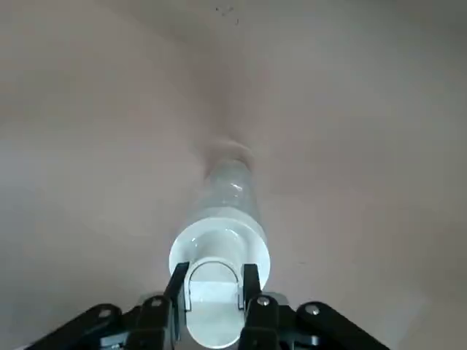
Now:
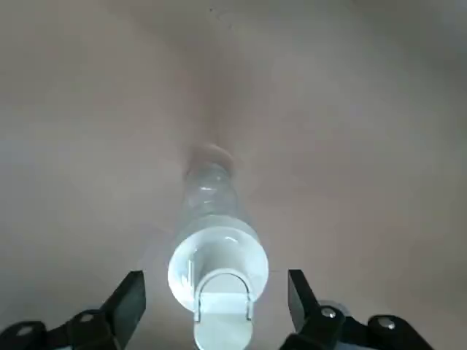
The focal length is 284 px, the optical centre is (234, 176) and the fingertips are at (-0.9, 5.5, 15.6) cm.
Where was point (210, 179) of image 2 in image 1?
[224, 175]
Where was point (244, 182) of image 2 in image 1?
[265, 177]
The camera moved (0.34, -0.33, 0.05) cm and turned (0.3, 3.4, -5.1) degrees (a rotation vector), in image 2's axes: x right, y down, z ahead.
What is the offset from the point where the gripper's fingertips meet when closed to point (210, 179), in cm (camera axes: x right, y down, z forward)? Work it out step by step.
In image 1: (224, 175)
Lens distortion: small
With the camera's turn undone = (224, 175) rotated by (-0.3, -3.4, 5.1) degrees = (207, 175)
Parallax in y = 175 − 179 = -4 px, too small to triangulate
Depth by eye ≈ 31.2 cm
Right of the camera = (x − centre x) × depth / focal length = (210 − 234) × 31.2 / 284 = -2.6 cm
Down from the camera = (y − centre y) × depth / focal length = (179 − 176) × 31.2 / 284 = 0.3 cm
Offset = (right, down, depth) − fingertips = (-2.6, 0.3, 31.2) − (-0.9, 5.5, 15.6) = (-1.7, -5.2, 15.6) cm
If I closed now, would that point be between the fingertips? no
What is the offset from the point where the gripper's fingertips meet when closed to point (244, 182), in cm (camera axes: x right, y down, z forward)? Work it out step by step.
In image 1: (265, 177)
Lens distortion: small
With the camera's turn undone = (265, 177) rotated by (-0.3, -3.4, 5.1) degrees = (248, 180)
Parallax in x = 248 − 244 = 4 px, too small to triangulate
Depth by eye ≈ 38.9 cm
Right of the camera = (x − centre x) × depth / focal length = (244 − 234) × 38.9 / 284 = 1.4 cm
Down from the camera = (y − centre y) × depth / focal length = (182 − 176) × 38.9 / 284 = 0.8 cm
Offset = (right, down, depth) − fingertips = (1.4, 0.8, 38.9) − (-0.9, 5.5, 15.6) = (2.3, -4.7, 23.3) cm
If I closed now, would that point be between the fingertips? no
